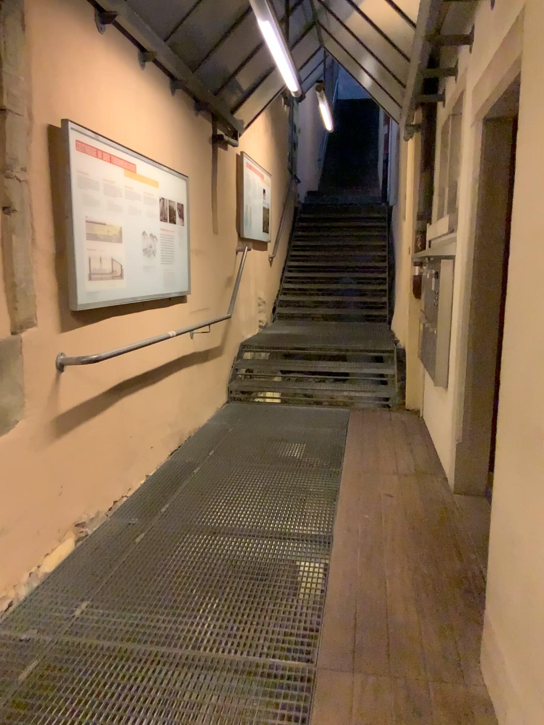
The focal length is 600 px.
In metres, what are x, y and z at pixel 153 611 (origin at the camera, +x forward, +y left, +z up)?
(2.31, 0.45, -0.99)

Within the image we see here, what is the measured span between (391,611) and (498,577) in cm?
71

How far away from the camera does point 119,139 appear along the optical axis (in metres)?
3.45

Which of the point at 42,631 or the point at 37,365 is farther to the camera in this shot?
the point at 37,365

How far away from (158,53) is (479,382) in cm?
285

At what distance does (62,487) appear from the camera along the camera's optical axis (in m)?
2.88

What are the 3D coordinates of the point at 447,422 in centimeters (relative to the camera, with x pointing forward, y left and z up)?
(381, -112, -43)

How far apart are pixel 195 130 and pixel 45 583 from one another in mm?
3608

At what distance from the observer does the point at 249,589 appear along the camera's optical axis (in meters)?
2.48

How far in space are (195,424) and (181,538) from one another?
2.00 meters

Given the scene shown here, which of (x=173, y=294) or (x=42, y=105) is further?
(x=173, y=294)

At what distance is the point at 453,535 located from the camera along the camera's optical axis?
9.80 feet

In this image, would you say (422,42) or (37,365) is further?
(422,42)

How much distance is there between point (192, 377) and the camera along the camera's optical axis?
4.78m

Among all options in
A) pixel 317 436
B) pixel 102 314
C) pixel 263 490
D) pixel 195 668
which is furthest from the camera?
pixel 317 436

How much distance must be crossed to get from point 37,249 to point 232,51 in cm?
232

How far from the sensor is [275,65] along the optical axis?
3.44m

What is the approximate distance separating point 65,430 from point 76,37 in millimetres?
1926

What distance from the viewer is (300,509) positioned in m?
3.31

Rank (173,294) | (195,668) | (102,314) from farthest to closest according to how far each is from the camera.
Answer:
(173,294)
(102,314)
(195,668)

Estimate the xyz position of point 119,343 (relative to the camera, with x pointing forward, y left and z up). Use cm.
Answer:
(347, 88, 7)

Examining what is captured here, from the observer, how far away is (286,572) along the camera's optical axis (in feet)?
8.61

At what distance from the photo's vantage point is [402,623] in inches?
88.7
